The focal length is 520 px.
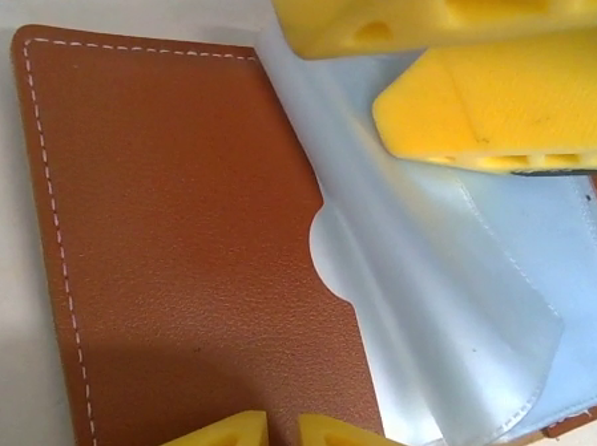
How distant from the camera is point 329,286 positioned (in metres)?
0.112

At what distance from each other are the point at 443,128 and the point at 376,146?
1.5cm

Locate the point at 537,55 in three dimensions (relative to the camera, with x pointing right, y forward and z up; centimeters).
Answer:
(5.0, 11.2, 3.5)

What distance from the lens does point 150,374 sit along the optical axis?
0.088 metres

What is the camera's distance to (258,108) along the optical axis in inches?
4.66

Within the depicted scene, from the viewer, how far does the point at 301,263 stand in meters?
0.110

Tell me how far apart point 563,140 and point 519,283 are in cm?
3.6

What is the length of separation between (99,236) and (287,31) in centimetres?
4.9

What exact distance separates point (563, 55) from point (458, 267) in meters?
0.049

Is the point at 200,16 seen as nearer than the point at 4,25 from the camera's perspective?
No

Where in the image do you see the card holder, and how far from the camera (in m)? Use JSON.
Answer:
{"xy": [178, 234], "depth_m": 0.099}

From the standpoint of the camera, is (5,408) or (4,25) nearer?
(5,408)

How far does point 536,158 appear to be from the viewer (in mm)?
124

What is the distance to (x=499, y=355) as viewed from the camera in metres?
0.116

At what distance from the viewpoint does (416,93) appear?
123 millimetres

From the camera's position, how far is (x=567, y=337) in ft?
0.422

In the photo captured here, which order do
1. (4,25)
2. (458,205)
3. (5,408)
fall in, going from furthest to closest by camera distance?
(458,205)
(4,25)
(5,408)

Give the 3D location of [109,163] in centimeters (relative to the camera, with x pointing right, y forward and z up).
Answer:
(-3.6, 9.8, 1.1)
